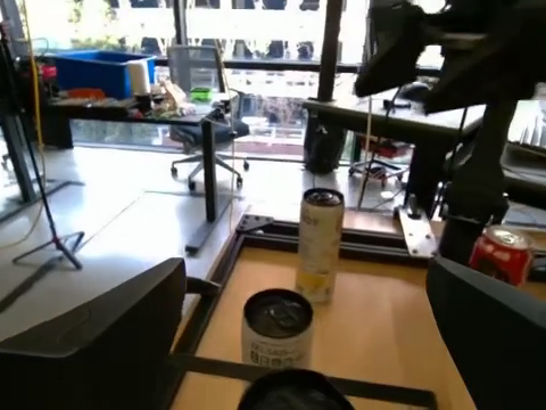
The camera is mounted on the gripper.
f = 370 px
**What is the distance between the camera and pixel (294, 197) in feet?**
9.3 ft

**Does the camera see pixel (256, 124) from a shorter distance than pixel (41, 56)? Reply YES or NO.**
NO

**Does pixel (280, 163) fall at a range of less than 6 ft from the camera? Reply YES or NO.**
NO

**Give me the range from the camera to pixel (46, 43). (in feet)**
10.6 ft

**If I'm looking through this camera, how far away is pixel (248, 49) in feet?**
10.4 ft

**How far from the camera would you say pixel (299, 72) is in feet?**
10.6 ft

